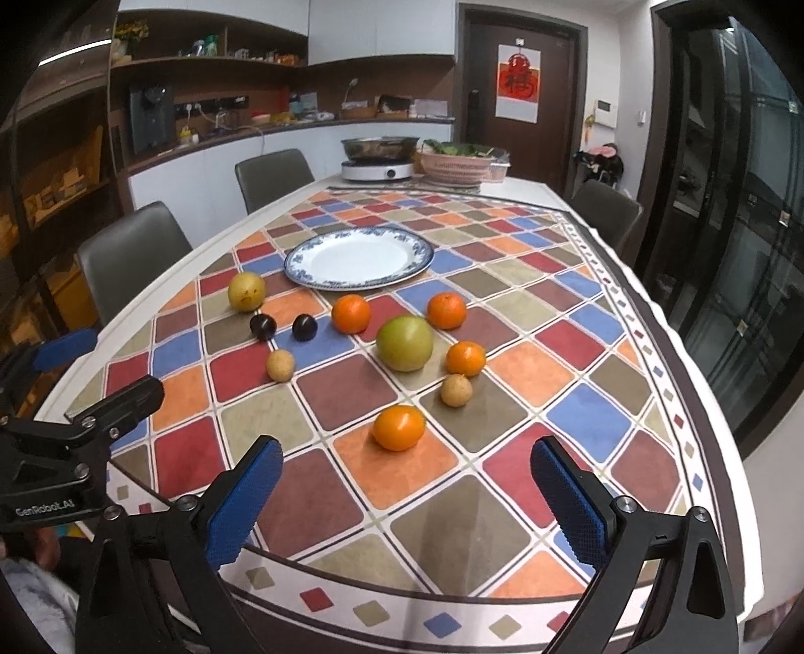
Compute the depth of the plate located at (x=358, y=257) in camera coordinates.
approximately 17.3 inches

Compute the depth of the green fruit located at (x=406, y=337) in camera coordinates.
approximately 9.7 inches

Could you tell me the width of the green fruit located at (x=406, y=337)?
approximately 1.8 inches

